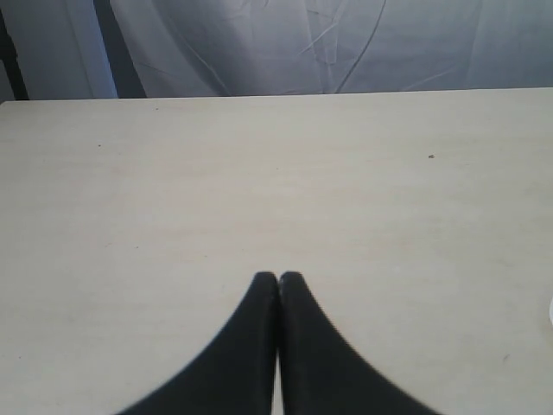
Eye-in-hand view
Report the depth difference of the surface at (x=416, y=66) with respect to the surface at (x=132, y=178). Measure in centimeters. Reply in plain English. Roughly 31.6 cm farther from the camera.
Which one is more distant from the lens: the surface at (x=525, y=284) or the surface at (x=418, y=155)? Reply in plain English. The surface at (x=418, y=155) is further away.
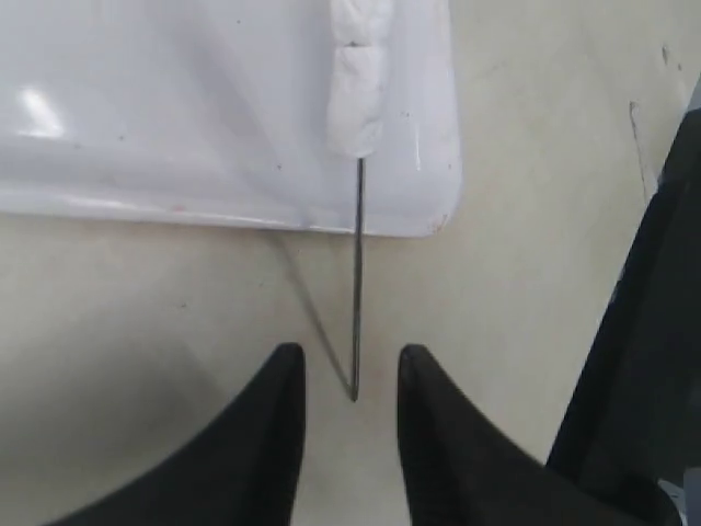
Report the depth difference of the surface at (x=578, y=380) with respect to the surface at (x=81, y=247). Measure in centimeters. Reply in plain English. Roughly 14.8 cm farther from the camera.
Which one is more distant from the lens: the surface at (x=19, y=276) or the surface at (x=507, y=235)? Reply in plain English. The surface at (x=507, y=235) is further away.
